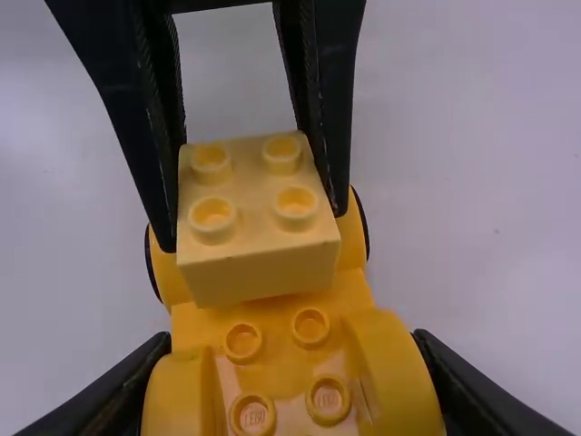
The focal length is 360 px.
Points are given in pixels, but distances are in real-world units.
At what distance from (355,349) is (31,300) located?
0.107 meters

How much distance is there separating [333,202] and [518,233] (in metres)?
0.079

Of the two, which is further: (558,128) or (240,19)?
(240,19)

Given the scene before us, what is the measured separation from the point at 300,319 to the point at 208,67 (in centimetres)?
15.6

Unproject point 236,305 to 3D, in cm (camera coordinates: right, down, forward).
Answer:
(-1.4, 2.1, 9.2)

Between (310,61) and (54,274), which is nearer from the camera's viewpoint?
(310,61)

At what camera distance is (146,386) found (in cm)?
7.4

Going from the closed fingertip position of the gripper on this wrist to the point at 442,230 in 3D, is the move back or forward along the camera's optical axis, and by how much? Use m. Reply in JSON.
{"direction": "forward", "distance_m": 0.028}

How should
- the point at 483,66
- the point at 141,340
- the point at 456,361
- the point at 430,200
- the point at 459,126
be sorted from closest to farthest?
the point at 456,361
the point at 141,340
the point at 430,200
the point at 459,126
the point at 483,66

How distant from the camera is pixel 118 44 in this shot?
2.53 inches

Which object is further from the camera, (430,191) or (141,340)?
(430,191)

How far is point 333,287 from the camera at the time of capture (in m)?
0.094

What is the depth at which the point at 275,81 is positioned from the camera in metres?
0.180

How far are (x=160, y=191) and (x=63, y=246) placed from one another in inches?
3.05

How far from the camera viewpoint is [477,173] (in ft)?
0.452

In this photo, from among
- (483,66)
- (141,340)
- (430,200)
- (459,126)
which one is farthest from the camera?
(483,66)

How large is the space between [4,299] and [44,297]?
1.3 cm

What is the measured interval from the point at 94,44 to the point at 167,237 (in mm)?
40

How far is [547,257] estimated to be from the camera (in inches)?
4.53

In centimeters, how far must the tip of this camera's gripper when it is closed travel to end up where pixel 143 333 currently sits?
4.8

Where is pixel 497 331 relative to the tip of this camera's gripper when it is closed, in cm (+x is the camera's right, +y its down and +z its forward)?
(5.9, -0.3, 0.7)

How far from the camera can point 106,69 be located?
0.065 m

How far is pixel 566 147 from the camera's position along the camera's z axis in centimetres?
14.3

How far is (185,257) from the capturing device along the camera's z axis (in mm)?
73

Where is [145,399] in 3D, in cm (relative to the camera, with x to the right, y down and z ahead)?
(-2.9, 3.5, 7.1)

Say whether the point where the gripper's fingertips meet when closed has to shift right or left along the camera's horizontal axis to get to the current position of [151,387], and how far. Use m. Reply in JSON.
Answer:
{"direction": "left", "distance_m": 0.029}

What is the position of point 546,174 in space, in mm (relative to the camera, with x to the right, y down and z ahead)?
(98, -18, 135)
